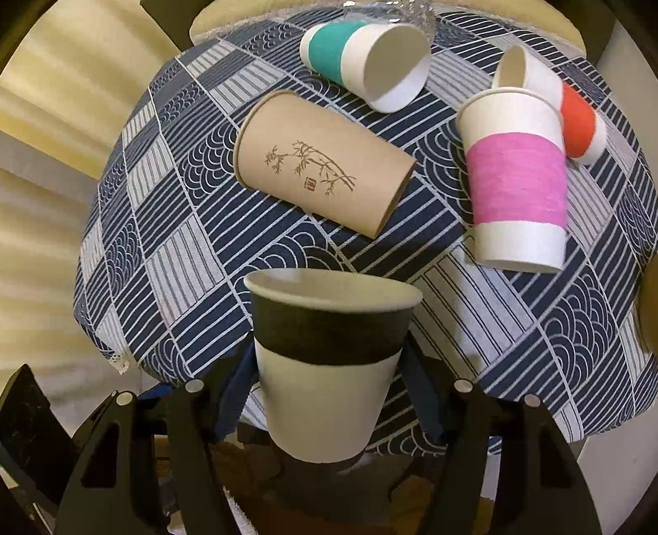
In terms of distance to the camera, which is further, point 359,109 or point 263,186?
point 359,109

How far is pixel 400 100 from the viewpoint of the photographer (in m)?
0.167

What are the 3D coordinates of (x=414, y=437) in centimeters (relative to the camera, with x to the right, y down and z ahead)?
(5.3, 10.5, 12.6)

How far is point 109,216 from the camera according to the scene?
0.236m

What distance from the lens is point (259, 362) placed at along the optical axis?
0.300 feet

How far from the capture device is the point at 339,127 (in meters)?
0.114

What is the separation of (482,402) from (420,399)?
0.024 m

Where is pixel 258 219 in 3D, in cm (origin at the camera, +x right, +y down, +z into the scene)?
(-5.1, -3.5, 18.0)

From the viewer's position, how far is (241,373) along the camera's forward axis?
0.284 ft

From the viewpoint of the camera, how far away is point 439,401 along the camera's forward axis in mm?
67

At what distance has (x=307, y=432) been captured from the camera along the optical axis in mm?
92

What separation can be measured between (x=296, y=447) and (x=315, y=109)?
0.170 metres

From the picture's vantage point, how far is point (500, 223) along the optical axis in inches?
3.92

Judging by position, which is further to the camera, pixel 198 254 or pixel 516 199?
pixel 198 254

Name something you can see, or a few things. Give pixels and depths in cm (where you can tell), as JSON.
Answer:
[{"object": "red cup", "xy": [576, 121]}, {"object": "pink cup", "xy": [518, 184], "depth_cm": 9.0}, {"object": "black-and-white paper cup", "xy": [330, 370], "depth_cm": 7.8}, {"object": "teal cup", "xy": [364, 59], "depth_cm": 11.7}, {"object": "brown bamboo-print cup", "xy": [321, 178], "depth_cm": 11.7}, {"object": "blue patterned cloth", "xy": [185, 254], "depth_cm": 19.1}]

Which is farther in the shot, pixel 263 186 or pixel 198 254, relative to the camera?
pixel 198 254

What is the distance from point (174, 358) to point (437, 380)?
197mm

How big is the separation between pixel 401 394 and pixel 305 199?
0.407ft
